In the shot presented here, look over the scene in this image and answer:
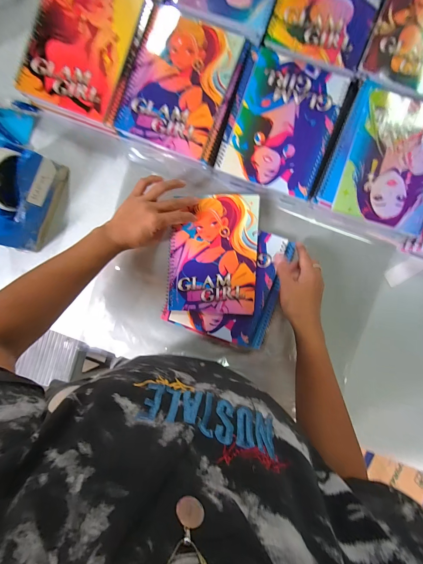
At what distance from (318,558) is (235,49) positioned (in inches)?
23.00

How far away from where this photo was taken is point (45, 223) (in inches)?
17.17

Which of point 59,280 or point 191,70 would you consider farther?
point 191,70

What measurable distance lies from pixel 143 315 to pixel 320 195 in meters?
0.370

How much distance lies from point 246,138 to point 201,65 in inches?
5.20

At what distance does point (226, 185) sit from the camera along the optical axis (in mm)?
434

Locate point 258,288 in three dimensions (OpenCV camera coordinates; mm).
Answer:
(80, 11, 430)

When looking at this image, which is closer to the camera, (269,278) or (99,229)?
(99,229)

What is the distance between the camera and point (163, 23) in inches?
15.05

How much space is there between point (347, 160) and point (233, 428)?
0.419m

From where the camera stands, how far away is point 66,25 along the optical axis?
38.6 centimetres

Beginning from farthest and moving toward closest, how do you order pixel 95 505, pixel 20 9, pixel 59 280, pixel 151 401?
pixel 20 9
pixel 59 280
pixel 151 401
pixel 95 505

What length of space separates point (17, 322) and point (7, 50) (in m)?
0.480

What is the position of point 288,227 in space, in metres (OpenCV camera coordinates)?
(0.136, -0.096, 0.441)

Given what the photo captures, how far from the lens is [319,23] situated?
0.379 meters

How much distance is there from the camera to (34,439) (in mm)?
169

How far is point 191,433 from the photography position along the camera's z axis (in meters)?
0.205

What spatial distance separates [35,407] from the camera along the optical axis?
214 millimetres

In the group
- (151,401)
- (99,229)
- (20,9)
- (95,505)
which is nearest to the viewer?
(95,505)

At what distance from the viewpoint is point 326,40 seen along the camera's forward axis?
0.381 meters

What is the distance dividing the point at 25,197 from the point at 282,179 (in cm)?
40.0

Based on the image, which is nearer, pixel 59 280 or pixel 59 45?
pixel 59 280

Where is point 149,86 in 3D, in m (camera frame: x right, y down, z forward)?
(-0.098, -0.310, 0.396)
